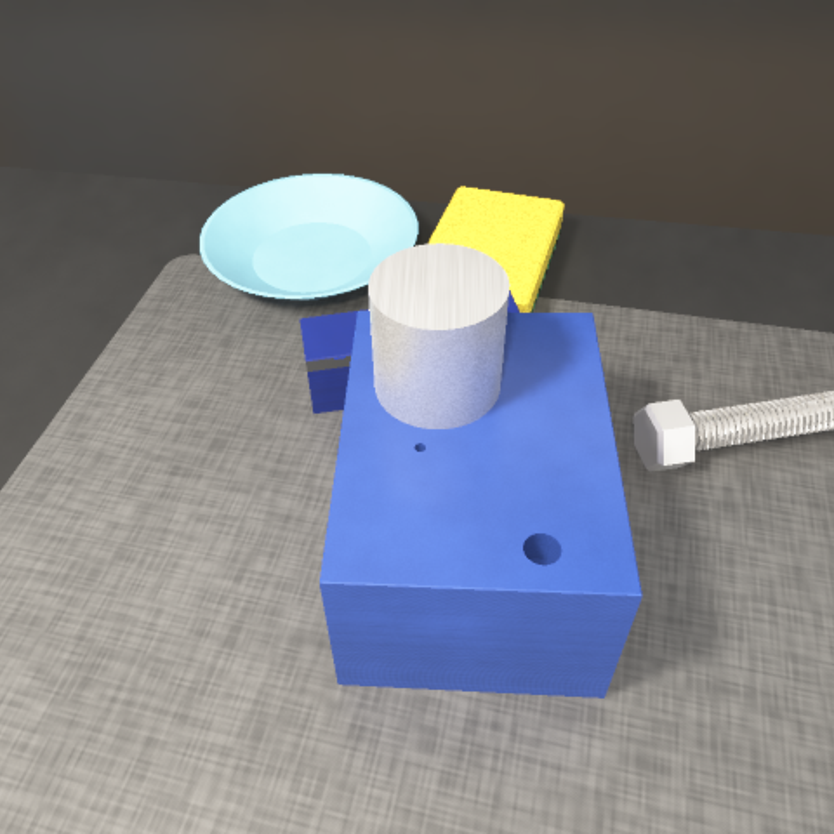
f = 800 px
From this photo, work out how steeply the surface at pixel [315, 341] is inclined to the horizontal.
0°.

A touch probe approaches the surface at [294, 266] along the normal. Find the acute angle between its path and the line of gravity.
0°.

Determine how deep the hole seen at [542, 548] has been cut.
0.016 meters.

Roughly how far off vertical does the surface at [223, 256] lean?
52°.

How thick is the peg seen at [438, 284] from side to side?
0.053 meters.

